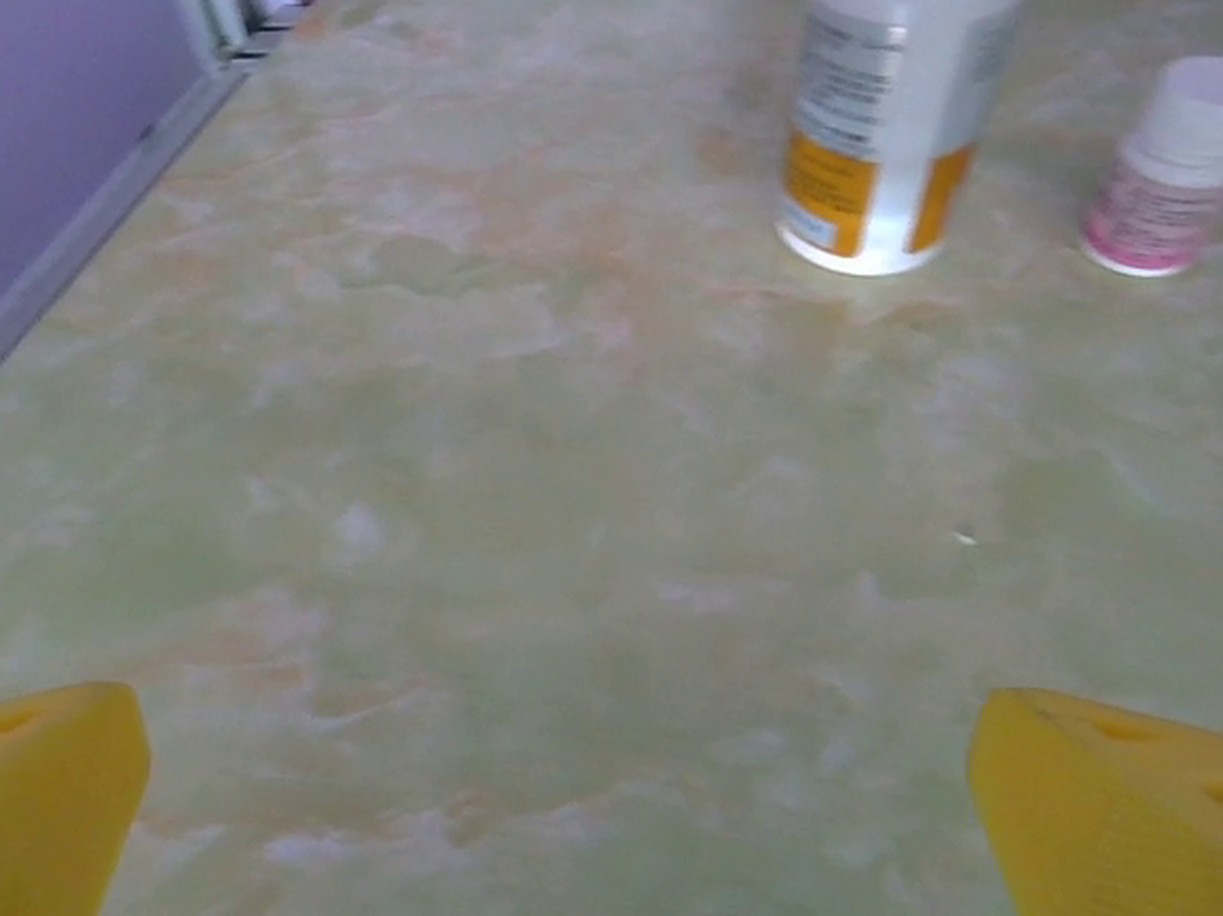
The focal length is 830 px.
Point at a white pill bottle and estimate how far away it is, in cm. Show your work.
Location: (896, 87)
Opposite edges: (799, 75), (990, 98)
Size in the image = √((990 - 799)² + (98 - 75)²) = 192 px
Actual size ≈ 4.6 cm
Depth = focal length × actual size / size in the image = 830 × 4.6 / 192 = 19.9 cm
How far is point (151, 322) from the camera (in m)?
0.258
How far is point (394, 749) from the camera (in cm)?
16.4
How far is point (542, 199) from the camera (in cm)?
28.2
